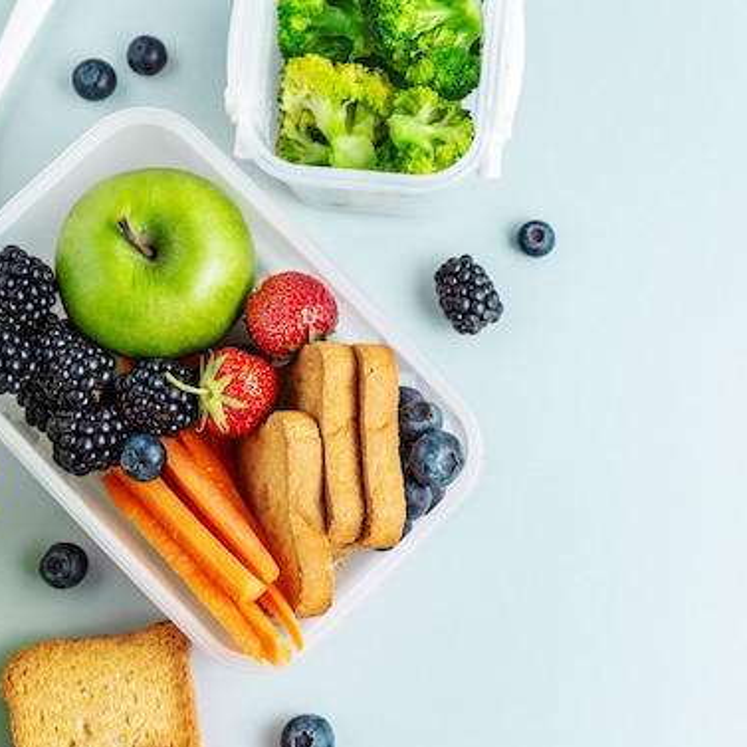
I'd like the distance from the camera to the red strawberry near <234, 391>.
Roughly 70.9 cm

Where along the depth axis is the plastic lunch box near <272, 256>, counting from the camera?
Roughly 75.4 cm

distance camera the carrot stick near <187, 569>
Roughly 71.0 cm

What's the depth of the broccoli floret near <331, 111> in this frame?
Roughly 71.8 cm

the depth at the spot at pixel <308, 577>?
Roughly 69.7 cm

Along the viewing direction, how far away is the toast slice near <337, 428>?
Roughly 70.3 cm

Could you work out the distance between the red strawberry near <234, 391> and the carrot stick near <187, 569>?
Roughly 6.7 cm

